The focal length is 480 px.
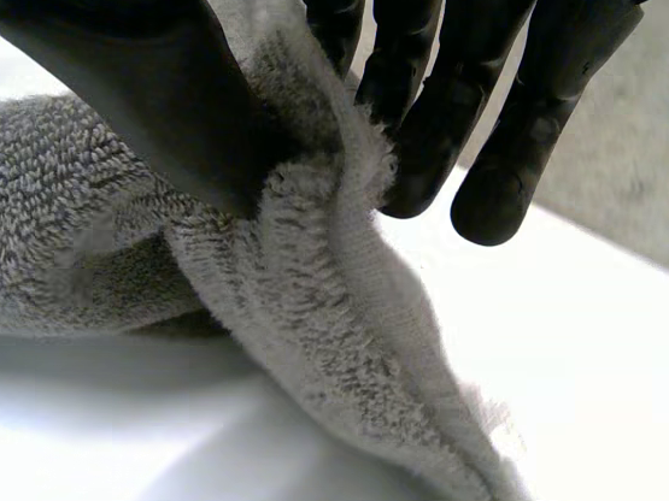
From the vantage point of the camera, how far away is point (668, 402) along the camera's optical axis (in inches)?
14.29

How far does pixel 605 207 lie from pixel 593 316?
232mm

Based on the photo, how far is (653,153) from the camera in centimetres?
55.6

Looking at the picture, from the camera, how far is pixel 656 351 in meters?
0.412

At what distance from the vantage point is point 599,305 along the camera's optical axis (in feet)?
1.483

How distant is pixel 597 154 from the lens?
23.31 inches

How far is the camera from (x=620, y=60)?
1.816 feet

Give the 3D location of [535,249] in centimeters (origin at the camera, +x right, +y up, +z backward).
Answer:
(21.8, 0.1, -51.2)

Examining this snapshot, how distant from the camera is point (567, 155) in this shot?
61.3 centimetres

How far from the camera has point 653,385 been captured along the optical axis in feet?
1.225

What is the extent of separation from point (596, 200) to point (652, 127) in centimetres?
10.6

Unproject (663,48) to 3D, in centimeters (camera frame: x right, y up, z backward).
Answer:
(37.3, 22.9, -52.6)

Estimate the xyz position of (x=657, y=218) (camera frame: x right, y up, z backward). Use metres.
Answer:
(0.394, 0.039, -0.570)

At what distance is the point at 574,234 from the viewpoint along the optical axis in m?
0.579
